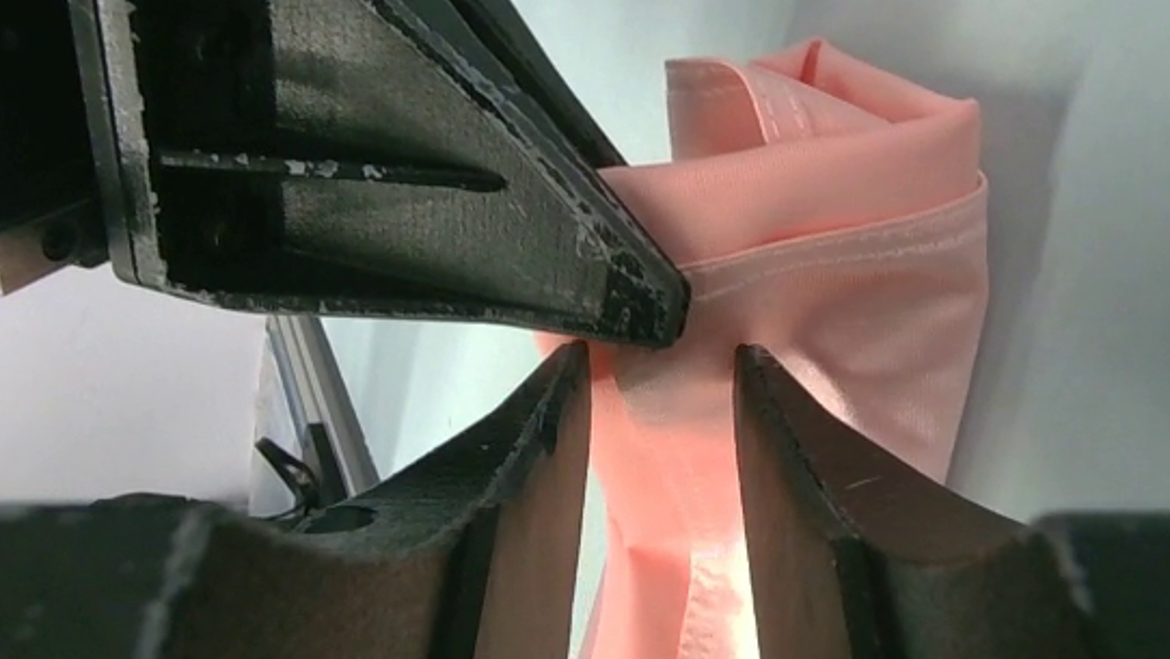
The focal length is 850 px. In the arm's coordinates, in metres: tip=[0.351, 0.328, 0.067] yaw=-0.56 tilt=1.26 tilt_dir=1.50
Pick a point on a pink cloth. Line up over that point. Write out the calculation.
Pink cloth: at (832, 258)
Spot straight below the gripper: (661, 358)
Gap right in the picture ≈ 0.026 m
Gap up in the picture ≈ 0.016 m
Picture right, in the arm's axes = (cos(yaw), sin(yaw)) = (cos(-0.56), sin(-0.56)) = (0.847, -0.531)
Picture up, in the arm's axes = (-sin(yaw), cos(yaw)) = (0.531, 0.847)
Move = gap right × picture right + gap up × picture up = 0.026 × (0.847, -0.531) + 0.016 × (0.531, 0.847) = (0.031, 0.000) m
New position = tip + move = (0.351, 0.328) + (0.031, 0.000) = (0.382, 0.328) m
Distance to move = √(0.031² + 0.000²) = 0.031 m
Lined up before moving (within 0.02 m)? 0.031 ≥ 0.02, so no
